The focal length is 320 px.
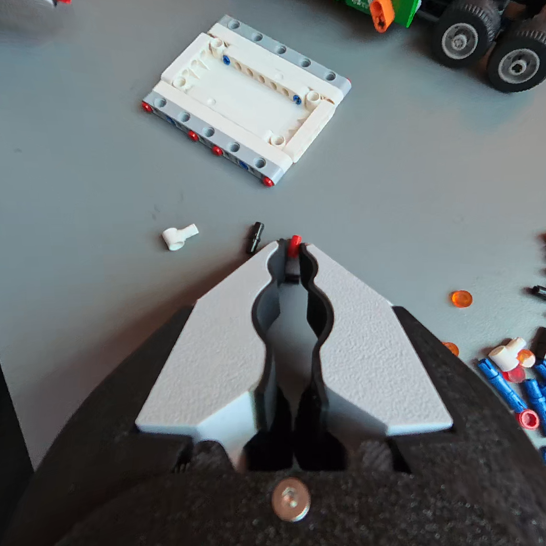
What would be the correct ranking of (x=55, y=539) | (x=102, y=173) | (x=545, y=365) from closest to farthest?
1. (x=55, y=539)
2. (x=545, y=365)
3. (x=102, y=173)

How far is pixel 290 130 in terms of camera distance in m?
0.171

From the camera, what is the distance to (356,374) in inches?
2.86

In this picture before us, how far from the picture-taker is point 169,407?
69 mm

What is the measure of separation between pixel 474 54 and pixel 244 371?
0.198 metres

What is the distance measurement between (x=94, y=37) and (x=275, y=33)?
0.351 feet

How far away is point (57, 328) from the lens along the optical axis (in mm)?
154

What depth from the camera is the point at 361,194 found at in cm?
16.0

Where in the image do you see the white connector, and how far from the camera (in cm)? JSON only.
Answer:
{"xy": [179, 236], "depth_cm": 15.5}

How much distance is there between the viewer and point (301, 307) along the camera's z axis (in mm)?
147

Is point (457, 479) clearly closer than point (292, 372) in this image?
Yes

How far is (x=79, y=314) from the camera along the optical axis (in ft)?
0.509

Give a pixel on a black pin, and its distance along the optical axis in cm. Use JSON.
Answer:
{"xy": [255, 236], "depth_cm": 15.3}

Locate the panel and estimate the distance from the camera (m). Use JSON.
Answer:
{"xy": [245, 100], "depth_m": 0.178}

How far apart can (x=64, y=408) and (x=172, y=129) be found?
0.145 meters

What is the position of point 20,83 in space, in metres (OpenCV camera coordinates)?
(-0.141, -0.107, 0.194)

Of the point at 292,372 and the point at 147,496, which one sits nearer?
the point at 147,496

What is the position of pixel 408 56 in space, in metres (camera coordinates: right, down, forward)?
(0.079, -0.124, 0.181)

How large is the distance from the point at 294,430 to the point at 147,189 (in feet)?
0.448

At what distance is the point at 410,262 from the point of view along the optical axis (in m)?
0.149
